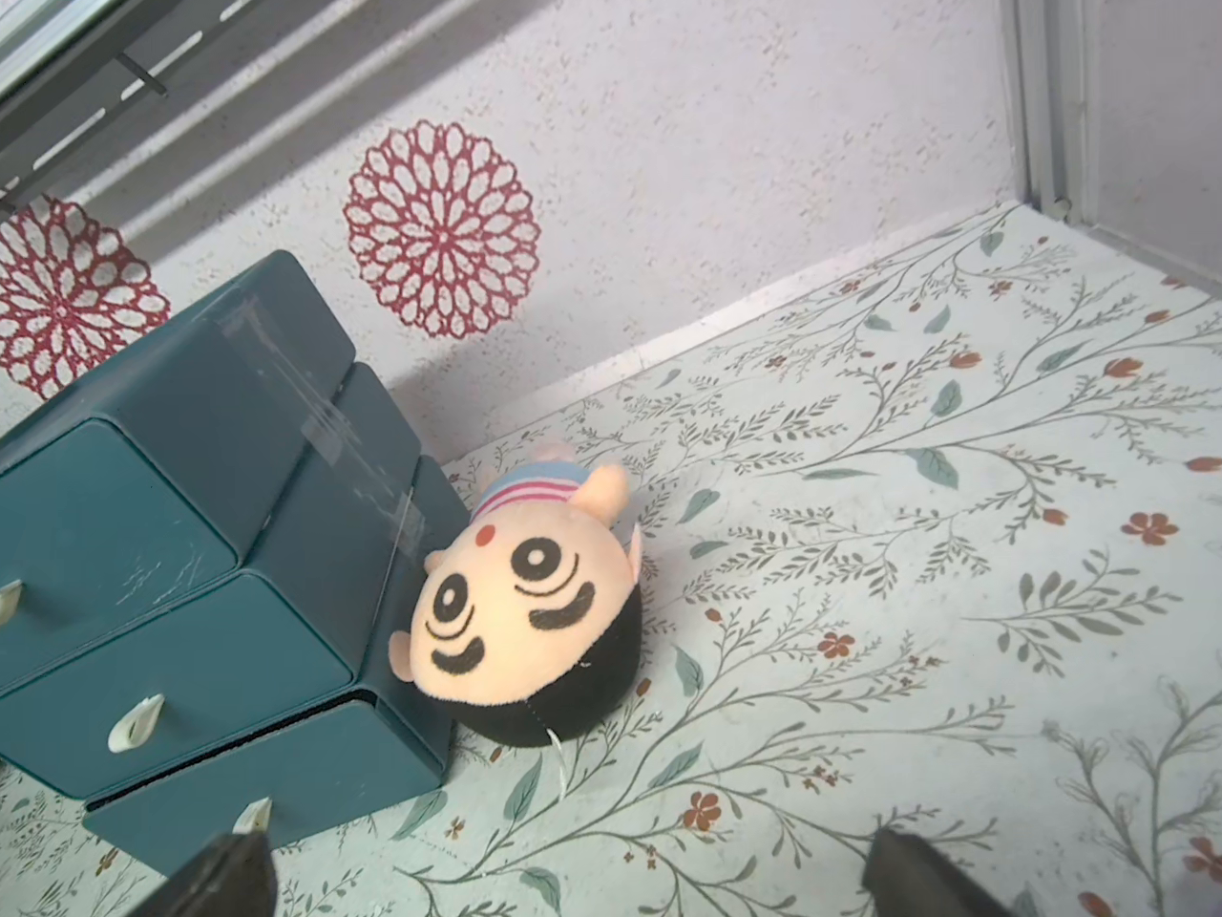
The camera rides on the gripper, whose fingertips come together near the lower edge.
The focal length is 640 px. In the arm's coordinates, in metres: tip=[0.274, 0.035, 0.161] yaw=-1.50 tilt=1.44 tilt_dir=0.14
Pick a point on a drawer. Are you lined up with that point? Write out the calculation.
Drawer: at (107, 563)
Spot straight below the gripper: below the image
Offset right in the image ≈ -0.196 m
Offset up in the image ≈ 0.148 m
Image right, in the arm's axes = (cos(yaw), sin(yaw)) = (cos(-1.50), sin(-1.50)) = (0.071, -0.997)
Image up, in the arm's axes = (-sin(yaw), cos(yaw)) = (0.997, 0.071)
Move = offset right × image right + offset up × image up = -0.196 × (0.071, -0.997) + 0.148 × (0.997, 0.071) = (0.134, 0.206) m
Target = tip + move = (0.274, 0.035) + (0.134, 0.206) = (0.408, 0.241) m
Distance to move = √(0.134² + 0.206²) = 0.246 m
Lined up (within 0.02 m)? 0.246 ≥ 0.02, so no
